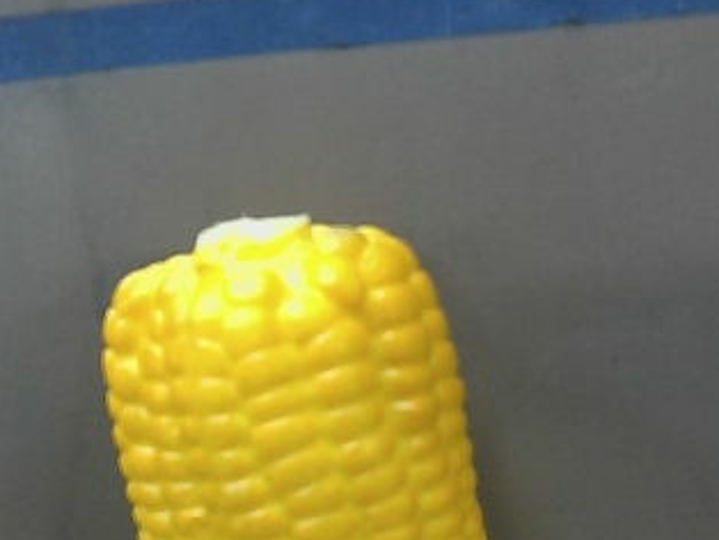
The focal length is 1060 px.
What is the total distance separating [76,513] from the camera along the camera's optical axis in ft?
0.594

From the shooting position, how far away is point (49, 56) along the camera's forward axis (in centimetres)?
17.5

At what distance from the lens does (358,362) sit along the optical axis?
13.4cm

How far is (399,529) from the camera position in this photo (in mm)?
136

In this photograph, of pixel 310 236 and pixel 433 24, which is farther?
pixel 433 24

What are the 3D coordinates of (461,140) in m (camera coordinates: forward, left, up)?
(0.174, -0.016, 0.021)

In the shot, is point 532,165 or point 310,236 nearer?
point 310,236

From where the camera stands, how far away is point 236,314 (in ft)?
0.441

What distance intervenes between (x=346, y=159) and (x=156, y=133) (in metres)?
0.031

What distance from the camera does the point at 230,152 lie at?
6.90 inches

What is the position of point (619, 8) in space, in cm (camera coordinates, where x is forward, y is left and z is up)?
(17.2, -4.1, 4.1)

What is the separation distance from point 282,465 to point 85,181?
69 millimetres

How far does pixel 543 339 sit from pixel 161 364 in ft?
0.225

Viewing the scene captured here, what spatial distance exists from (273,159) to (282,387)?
5.4 cm

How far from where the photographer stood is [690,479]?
17.7 cm

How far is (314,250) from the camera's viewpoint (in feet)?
0.458

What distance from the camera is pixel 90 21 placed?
0.174 m

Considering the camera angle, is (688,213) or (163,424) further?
(688,213)

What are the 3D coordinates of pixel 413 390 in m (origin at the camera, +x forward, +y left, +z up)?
(0.138, -0.007, -0.016)

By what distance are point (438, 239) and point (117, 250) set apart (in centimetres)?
5.3
